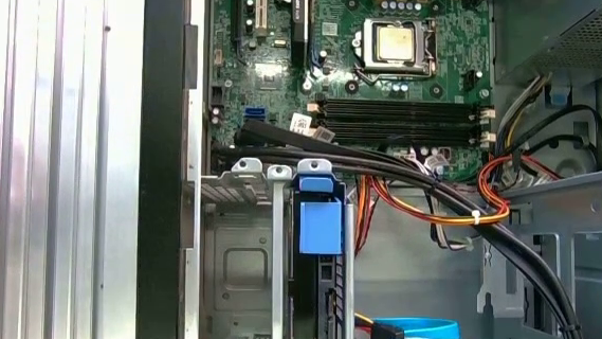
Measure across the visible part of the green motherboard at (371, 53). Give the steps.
Real size ≈ 24.3 cm
Opposite edges: (212, 53), (489, 53)
Size in pixels = 489 − 212 = 277 px
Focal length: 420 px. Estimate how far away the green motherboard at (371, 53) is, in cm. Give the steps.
Distance from the camera = focal length × real size / size in pixels = 420 × 24.3 / 277 = 36.8 cm
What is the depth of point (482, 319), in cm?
37.4
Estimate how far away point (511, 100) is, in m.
0.379
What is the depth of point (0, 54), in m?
0.356
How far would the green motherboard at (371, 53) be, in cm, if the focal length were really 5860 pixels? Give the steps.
Distance from the camera = focal length × real size / size in pixels = 5860 × 24.3 / 277 = 514.1 cm
